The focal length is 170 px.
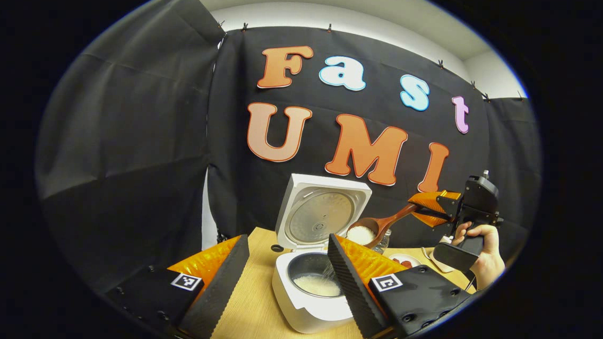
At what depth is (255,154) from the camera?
0.85m

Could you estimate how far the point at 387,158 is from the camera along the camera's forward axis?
2.417 feet

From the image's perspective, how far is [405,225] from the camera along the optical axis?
78.5 centimetres

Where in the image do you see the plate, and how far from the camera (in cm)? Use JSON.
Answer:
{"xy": [403, 261], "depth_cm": 63.6}

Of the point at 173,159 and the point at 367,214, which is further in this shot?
the point at 367,214

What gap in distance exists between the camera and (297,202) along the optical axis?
386 mm

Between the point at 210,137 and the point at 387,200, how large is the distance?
102.1 cm

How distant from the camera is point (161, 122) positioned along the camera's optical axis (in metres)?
0.46

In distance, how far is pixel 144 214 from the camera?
1.355 ft

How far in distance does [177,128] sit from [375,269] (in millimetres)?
792

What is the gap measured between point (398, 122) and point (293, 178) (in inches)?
26.08

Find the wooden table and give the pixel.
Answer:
(252, 315)

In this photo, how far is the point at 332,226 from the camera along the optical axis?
18.75 inches

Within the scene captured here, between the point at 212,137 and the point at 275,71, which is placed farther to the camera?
the point at 212,137

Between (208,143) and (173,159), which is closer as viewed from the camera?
(173,159)

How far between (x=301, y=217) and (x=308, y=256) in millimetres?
179

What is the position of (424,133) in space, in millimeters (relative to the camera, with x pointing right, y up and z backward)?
(642, 207, -687)

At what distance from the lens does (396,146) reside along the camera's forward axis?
720 mm

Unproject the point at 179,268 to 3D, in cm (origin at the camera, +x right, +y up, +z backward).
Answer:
(-7.6, -7.3, -6.9)

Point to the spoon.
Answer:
(379, 228)

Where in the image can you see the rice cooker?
(313,310)
